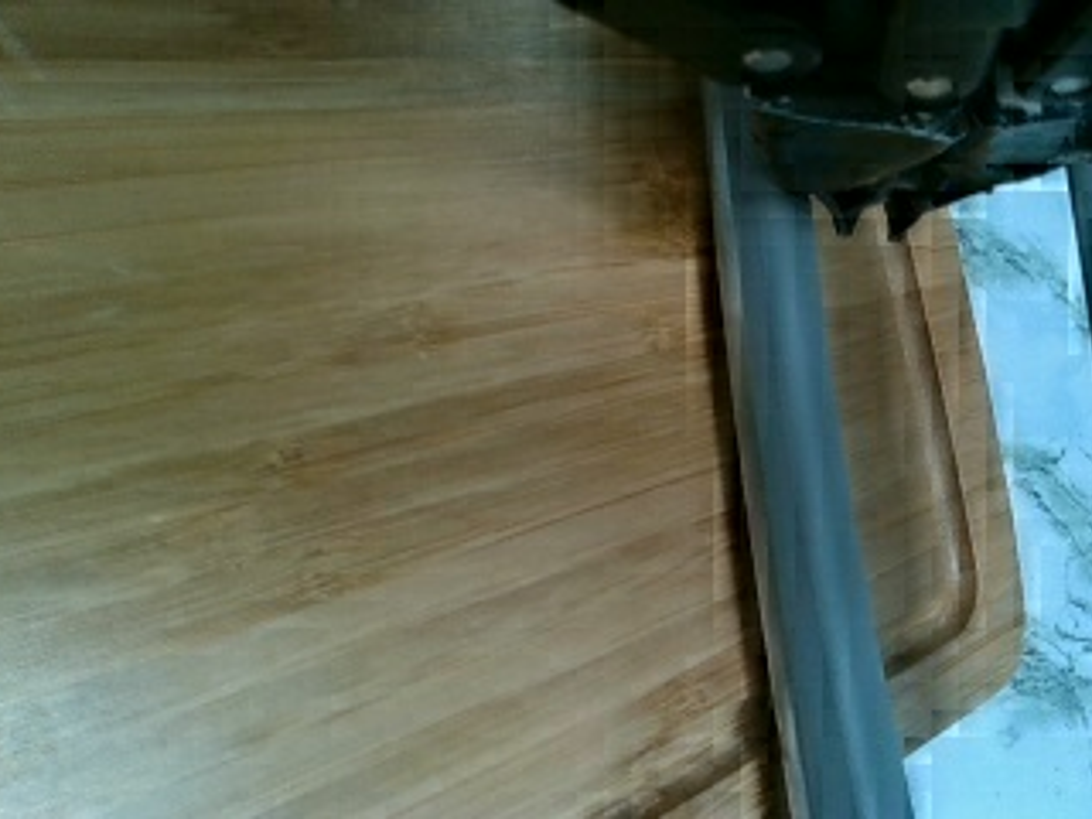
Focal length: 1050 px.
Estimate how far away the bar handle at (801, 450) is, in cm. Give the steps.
True size ≈ 1.7 cm
Edge pixels: (742, 460), (843, 444)
Apparent size = √((843 - 742)² + (460 - 444)²) = 102 px
Distance = focal length · true size / apparent size = 1050 · 1.7 / 102 = 17.5 cm
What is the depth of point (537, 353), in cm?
16.3
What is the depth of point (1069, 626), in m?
0.266
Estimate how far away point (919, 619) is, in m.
0.206
